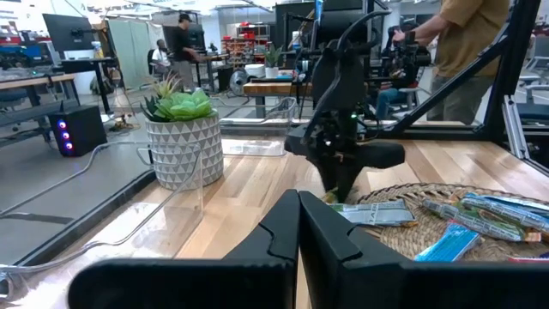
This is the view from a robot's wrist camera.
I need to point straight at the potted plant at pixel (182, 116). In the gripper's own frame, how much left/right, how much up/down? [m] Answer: 0.169 to the left; 0.039 down
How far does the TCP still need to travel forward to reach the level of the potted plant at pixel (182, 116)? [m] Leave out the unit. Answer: 0.362
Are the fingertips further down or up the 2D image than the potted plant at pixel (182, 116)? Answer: down
